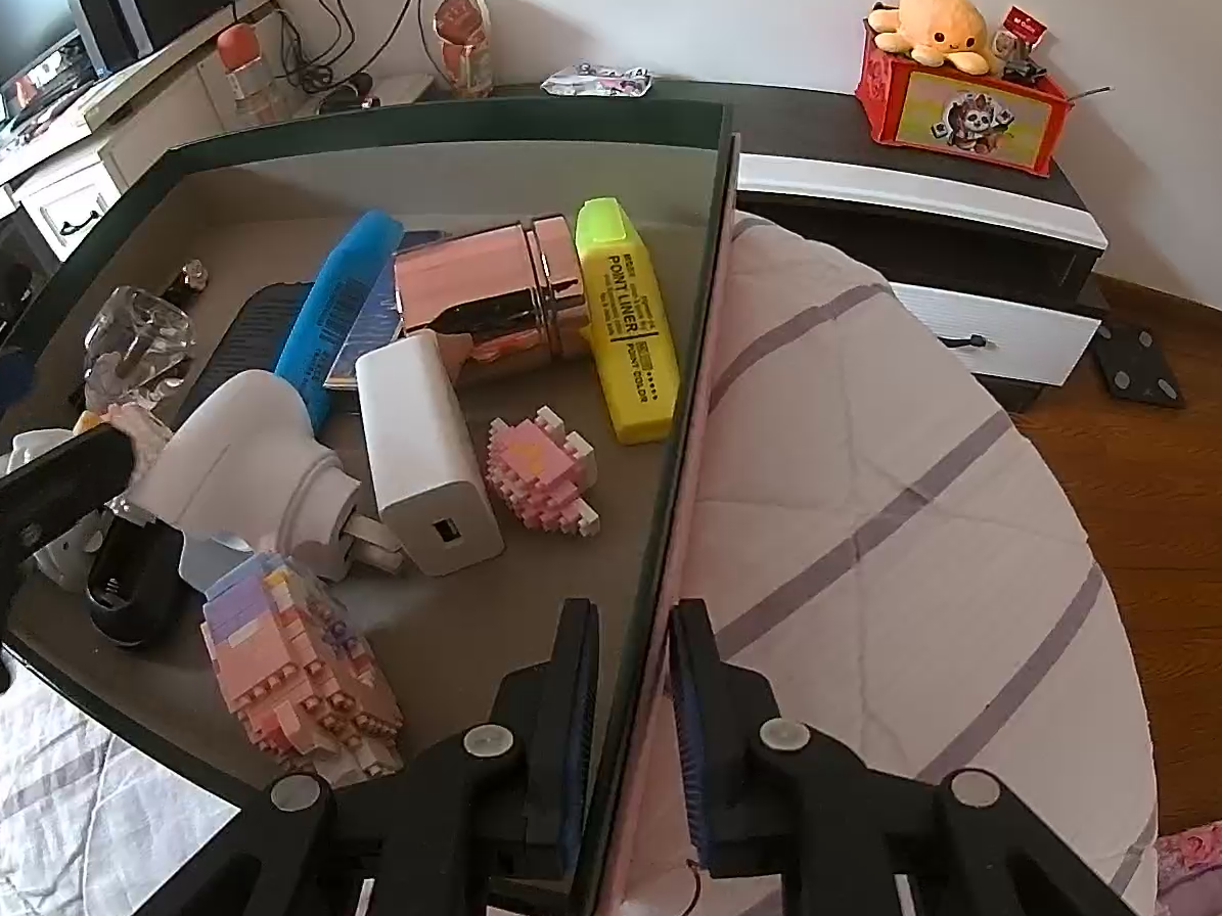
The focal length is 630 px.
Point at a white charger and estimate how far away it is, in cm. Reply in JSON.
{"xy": [419, 448], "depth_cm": 13.8}
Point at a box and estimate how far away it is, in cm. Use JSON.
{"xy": [947, 110], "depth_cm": 77.4}
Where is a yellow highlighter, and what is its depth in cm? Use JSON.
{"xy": [629, 336], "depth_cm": 18.9}
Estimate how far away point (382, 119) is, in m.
0.218
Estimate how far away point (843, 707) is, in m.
0.138
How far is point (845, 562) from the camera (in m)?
0.158
